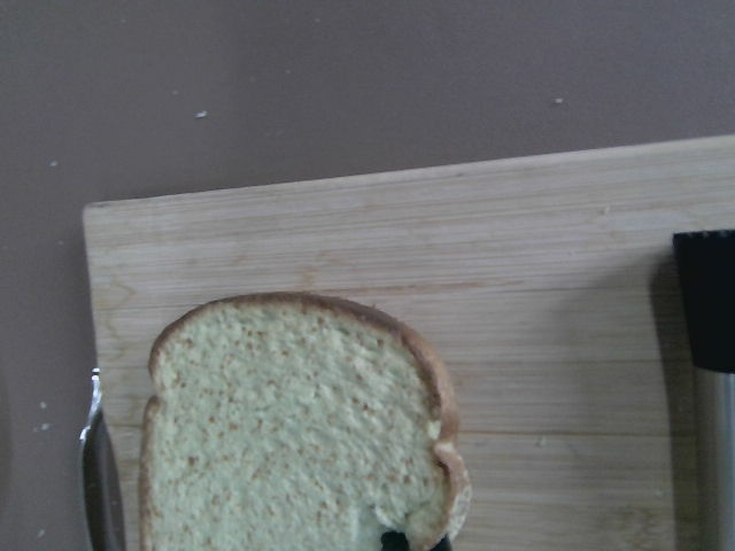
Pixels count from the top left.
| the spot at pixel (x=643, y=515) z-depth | 16 centimetres. |
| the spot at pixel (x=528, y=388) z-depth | 17 centimetres. |
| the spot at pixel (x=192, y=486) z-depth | 17 centimetres. |
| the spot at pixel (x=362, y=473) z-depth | 16 centimetres. |
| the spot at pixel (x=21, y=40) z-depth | 23 centimetres. |
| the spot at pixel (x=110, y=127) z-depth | 22 centimetres. |
